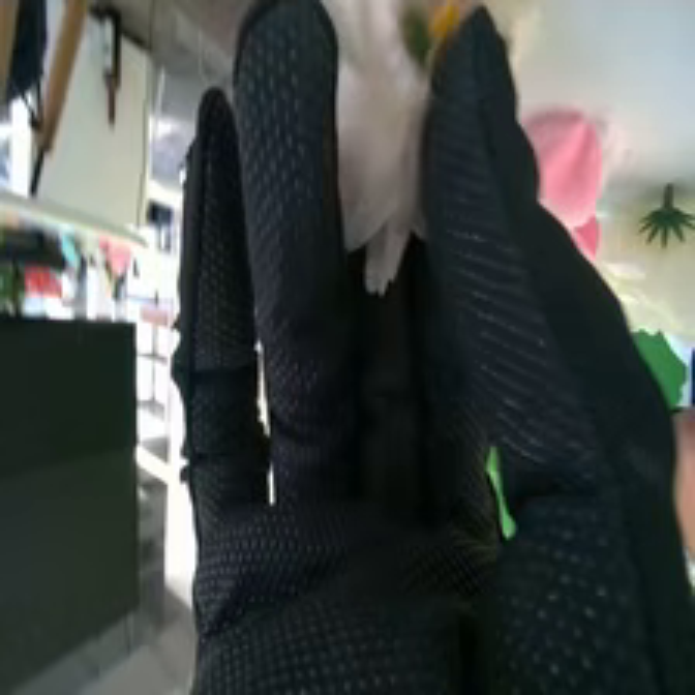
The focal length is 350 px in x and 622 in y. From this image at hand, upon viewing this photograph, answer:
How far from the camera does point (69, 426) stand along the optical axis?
2.101 ft

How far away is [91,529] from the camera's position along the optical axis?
2.183 ft

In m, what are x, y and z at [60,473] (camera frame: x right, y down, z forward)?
(-0.523, 0.130, 0.626)

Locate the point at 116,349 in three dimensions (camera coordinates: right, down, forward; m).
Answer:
(-0.486, 0.005, 0.720)

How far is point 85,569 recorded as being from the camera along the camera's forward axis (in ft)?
2.144

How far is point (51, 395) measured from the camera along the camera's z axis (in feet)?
2.031

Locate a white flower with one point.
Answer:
(380, 141)

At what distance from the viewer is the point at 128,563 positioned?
72.3cm

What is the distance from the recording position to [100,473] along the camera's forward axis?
0.685 metres

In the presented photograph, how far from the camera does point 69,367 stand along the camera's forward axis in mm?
646

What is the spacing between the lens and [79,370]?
2.161 ft
